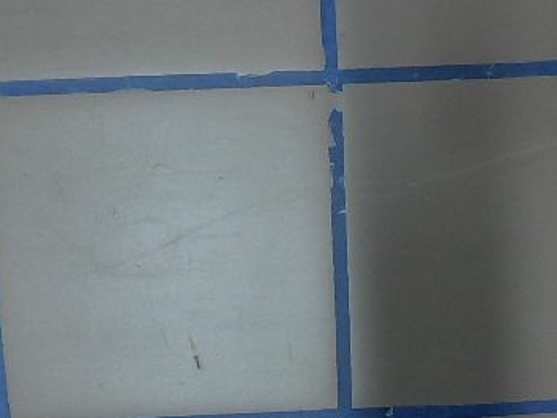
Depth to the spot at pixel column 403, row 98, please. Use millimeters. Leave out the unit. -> 478
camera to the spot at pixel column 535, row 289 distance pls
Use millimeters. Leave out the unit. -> 497
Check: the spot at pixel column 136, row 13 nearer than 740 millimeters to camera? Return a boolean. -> True
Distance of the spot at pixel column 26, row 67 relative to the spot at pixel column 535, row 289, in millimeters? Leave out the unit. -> 373
